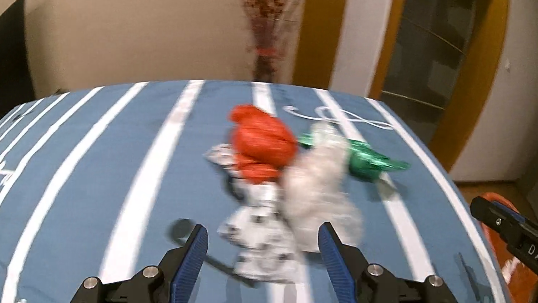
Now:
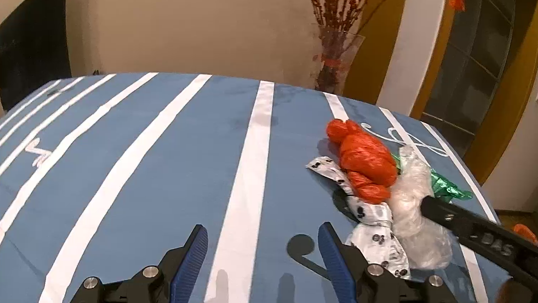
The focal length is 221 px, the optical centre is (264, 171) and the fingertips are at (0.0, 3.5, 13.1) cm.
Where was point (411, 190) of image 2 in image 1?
[309, 166]
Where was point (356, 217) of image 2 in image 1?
[238, 199]
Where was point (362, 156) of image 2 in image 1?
[245, 137]
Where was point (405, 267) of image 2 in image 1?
[292, 251]
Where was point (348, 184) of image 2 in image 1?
[238, 168]
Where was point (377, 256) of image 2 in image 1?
[254, 238]
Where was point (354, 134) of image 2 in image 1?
[246, 117]
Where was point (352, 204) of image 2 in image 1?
[236, 187]
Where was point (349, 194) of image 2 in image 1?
[236, 177]
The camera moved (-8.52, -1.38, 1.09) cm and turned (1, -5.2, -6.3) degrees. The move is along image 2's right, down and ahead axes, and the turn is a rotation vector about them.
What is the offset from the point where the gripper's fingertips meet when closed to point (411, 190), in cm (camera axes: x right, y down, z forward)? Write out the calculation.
In image 1: (309, 166)
Lens distortion: too large to triangulate
Depth by eye ≈ 17.3 cm
Right of the camera ≈ 13.8 cm
Down from the camera ≈ 1.8 cm
From the fingertips = (right, down, depth) − fingertips = (13.8, 1.8, 17.3) − (0.0, 3.5, 13.1) = (13.8, -1.7, 4.2) cm
Between the fingers? no
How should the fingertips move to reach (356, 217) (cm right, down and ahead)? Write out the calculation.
In image 1: (238, 199)
Lens distortion: too large to triangulate
Depth by eye ≈ 18.2 cm
Right of the camera ≈ 8.2 cm
Down from the camera ≈ 4.1 cm
From the fingertips = (right, down, depth) − fingertips = (8.2, 4.1, 18.2) − (0.0, 3.5, 13.1) = (8.2, 0.6, 5.1) cm
Between the fingers? no
